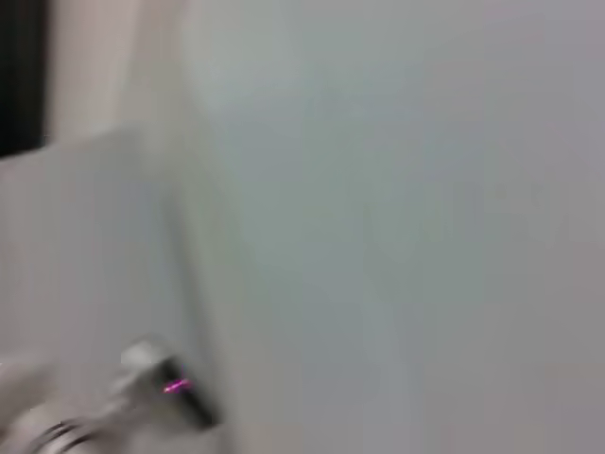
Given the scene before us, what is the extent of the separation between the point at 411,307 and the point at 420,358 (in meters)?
0.040

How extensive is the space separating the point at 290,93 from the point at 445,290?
261 mm

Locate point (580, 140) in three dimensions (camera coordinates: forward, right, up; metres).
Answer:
(0.310, 0.146, 0.047)

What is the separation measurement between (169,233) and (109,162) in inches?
6.71

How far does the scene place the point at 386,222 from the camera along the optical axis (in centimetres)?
46.3

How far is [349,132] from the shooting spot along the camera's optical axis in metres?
0.488

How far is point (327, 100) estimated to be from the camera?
509 mm

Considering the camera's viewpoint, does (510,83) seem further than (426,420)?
No

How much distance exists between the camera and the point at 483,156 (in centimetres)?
36.7

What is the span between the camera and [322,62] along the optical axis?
0.508m

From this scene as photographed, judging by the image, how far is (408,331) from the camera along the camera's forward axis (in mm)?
457

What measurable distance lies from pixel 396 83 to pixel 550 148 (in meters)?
0.139

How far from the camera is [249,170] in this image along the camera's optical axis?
0.678m

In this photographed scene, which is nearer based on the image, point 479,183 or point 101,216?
point 479,183

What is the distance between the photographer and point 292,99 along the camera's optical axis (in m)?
0.562

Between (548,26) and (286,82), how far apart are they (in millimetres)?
297

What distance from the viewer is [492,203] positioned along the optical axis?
366 mm

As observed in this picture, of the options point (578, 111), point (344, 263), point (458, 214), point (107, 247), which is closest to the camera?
point (578, 111)

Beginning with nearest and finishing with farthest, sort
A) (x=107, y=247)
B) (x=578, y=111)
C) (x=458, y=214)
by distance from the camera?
(x=578, y=111), (x=458, y=214), (x=107, y=247)

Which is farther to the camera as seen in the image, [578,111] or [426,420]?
[426,420]

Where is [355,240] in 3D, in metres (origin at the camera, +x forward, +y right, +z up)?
(0.503, 0.041, -0.011)

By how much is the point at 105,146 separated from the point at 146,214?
149mm

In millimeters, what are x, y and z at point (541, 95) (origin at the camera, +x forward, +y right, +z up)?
(327, 131, 76)
